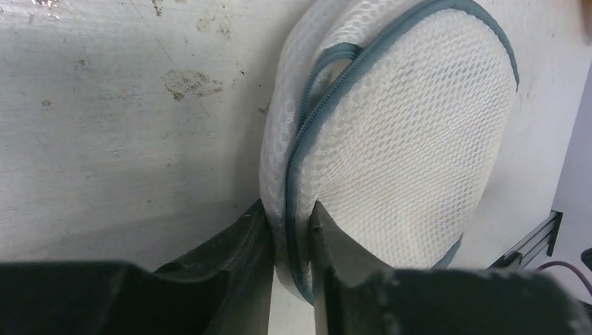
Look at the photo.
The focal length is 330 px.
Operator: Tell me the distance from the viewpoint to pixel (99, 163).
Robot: about 4.3 in
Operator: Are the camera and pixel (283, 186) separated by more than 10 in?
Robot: no
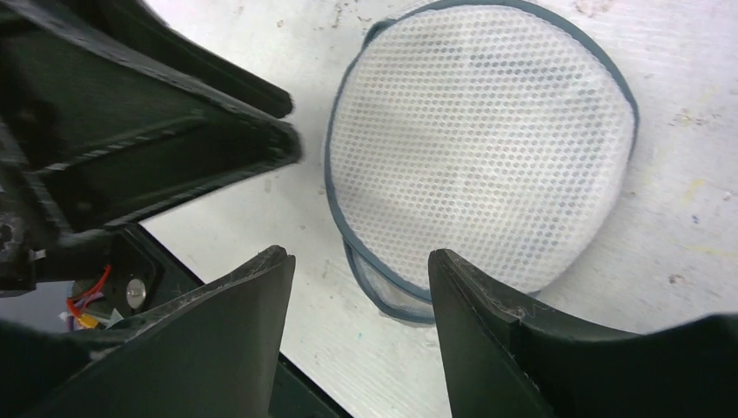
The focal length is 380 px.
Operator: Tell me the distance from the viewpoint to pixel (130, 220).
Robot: about 4.8 in
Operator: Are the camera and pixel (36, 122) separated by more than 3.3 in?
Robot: yes
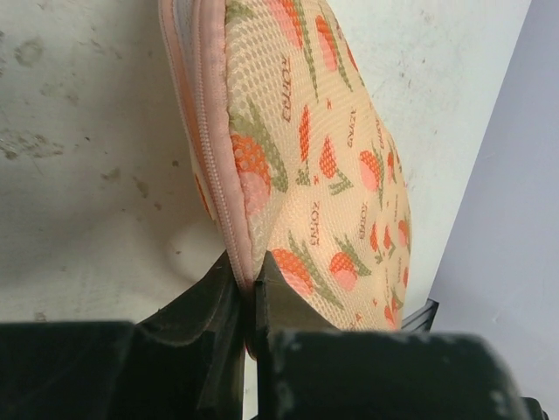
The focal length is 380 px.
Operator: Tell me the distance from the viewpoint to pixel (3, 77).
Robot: about 4.8 in
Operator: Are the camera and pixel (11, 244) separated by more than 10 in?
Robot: no
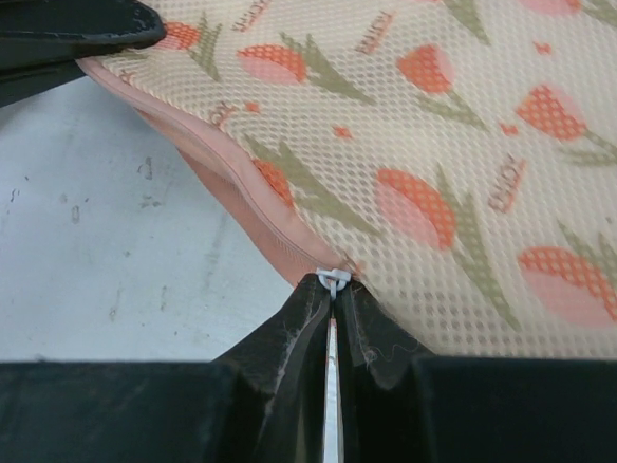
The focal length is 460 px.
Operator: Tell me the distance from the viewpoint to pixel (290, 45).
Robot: about 7.2 in
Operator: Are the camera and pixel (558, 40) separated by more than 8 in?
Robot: no
